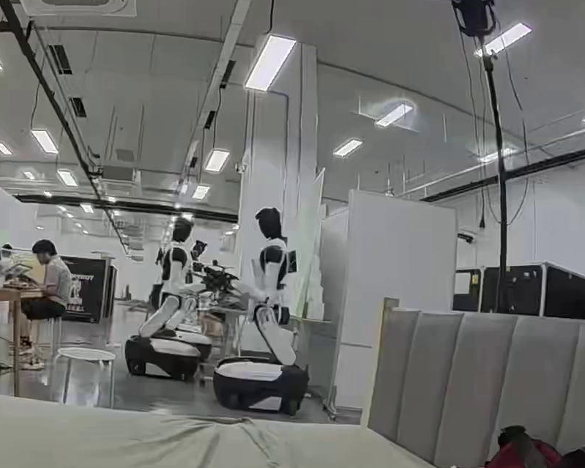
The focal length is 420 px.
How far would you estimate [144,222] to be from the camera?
7.968m

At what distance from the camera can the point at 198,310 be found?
12.624ft

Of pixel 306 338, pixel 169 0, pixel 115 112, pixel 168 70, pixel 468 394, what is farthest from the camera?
pixel 115 112

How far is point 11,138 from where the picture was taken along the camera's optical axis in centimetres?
683.6

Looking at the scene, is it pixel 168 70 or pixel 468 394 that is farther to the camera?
pixel 168 70

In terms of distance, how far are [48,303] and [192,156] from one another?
5000 millimetres

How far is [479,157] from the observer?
27.365 feet

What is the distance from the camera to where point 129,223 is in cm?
785.0

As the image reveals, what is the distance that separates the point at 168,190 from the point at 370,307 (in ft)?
20.291

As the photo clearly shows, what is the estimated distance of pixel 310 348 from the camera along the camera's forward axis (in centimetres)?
382.5

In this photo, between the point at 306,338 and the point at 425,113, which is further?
the point at 425,113

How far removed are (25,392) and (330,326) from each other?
8.121 feet

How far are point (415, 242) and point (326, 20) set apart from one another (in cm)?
410.3

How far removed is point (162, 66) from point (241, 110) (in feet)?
5.078

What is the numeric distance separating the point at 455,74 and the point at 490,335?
7222mm

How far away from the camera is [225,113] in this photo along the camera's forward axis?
735.2cm

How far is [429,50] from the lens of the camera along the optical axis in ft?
20.816

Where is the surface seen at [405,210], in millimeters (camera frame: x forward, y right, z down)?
(3449, 933, -213)

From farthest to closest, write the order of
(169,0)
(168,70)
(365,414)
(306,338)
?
(168,70)
(169,0)
(306,338)
(365,414)

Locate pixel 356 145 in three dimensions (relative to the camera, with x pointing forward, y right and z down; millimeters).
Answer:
(7758, 1233, -1628)

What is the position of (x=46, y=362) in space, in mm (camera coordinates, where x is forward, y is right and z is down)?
(3174, -2203, 1131)

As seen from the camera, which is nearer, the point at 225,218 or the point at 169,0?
the point at 169,0

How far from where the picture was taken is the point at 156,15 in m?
5.625
